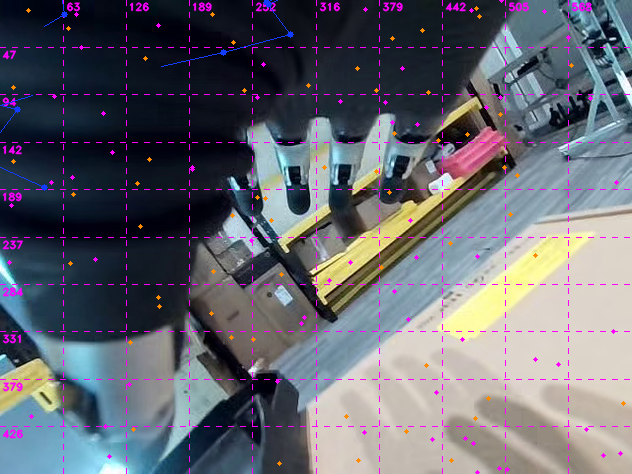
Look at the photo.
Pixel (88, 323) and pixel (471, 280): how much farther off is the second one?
roughly 17.9 centimetres
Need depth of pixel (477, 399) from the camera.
roughly 15.8 centimetres
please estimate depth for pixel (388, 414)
roughly 18.2 centimetres
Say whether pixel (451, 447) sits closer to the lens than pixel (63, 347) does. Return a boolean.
false
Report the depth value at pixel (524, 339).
roughly 17.3 centimetres
